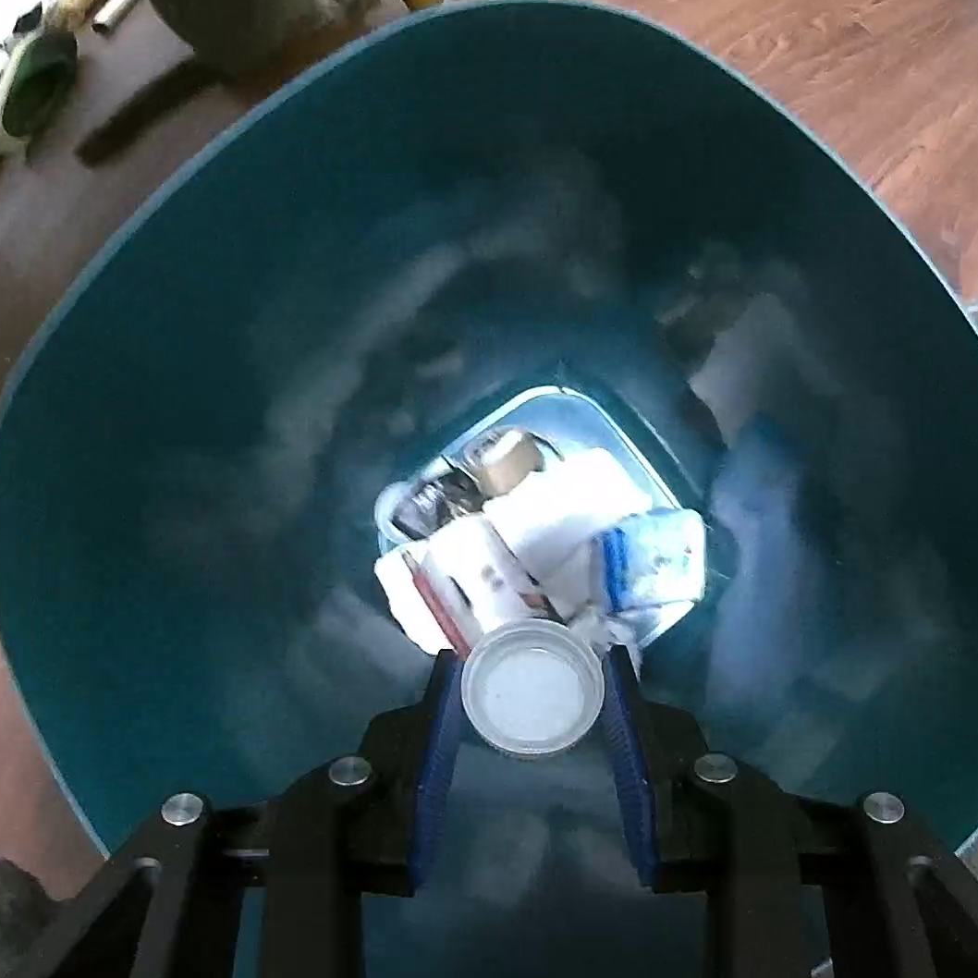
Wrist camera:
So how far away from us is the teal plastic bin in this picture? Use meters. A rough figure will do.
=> 0.17 metres or so.
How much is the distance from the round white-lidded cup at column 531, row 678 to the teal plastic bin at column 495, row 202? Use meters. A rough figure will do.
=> About 0.15 metres, straight-line.
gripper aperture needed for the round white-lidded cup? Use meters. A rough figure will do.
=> My estimate is 0.03 metres.
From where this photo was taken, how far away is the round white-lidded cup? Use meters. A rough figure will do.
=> Estimated at 0.12 metres.
